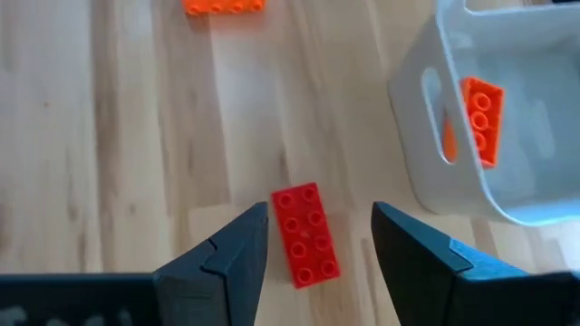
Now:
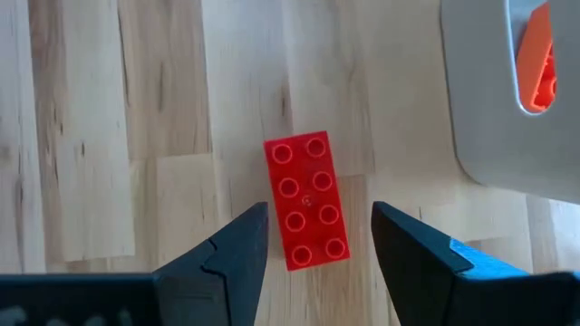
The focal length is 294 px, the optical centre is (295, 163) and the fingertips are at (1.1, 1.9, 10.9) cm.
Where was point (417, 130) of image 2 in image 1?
[382, 176]
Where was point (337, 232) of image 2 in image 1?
[329, 255]
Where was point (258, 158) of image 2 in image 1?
[266, 206]
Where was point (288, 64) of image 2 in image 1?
[283, 134]
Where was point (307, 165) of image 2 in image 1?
[304, 207]
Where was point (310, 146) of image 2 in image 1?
[305, 193]
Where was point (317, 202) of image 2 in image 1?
[313, 234]
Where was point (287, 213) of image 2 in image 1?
[292, 244]
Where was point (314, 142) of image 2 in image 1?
[308, 191]
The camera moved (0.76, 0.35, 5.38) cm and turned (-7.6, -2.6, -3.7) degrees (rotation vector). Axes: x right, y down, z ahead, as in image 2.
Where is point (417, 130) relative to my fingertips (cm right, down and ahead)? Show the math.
Match in image 1: (382, 176)
Lens distortion: small
With the camera's turn undone = (382, 176) rotated by (7.6, 2.6, 3.7) degrees = (397, 143)
Shift in x = 397 - 417 = -20 px
Pixels from centre = 397 - 295 = 102 px
Depth = (focal length * move right - pixels from centre * move ahead) / shift = (294 * 0.76 - 102 * 5.38) / (-20) = (223.44 - 548.76) / (-20) = -325.32 / (-20) = 16.3 cm
Right of the camera = (x - centre x) * depth / focal length = (417 - 295) * 16.3 / 294 = 6.8 cm
Down from the camera = (y - centre y) * depth / focal length = (130 - 163) * 16.3 / 294 = -1.8 cm
Offset = (right, down, depth) - fingertips = (6.8, -1.8, 16.3) - (1.1, 1.9, 10.9) = (5.7, -3.7, 5.4) cm
Between the fingers? no
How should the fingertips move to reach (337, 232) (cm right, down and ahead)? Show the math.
Match in image 1: (329, 255)
Lens distortion: small, but the parallax is too slight for a reliable depth
Depth by eye ~ 13.7 cm
Right of the camera = (x - centre x) * depth / focal length = (337 - 295) * 13.7 / 294 = 2.0 cm
Down from the camera = (y - centre y) * depth / focal length = (232 - 163) * 13.7 / 294 = 3.2 cm
Offset = (right, down, depth) - fingertips = (2.0, 3.2, 13.7) - (1.1, 1.9, 10.9) = (0.9, 1.3, 2.8) cm
Between the fingers? no
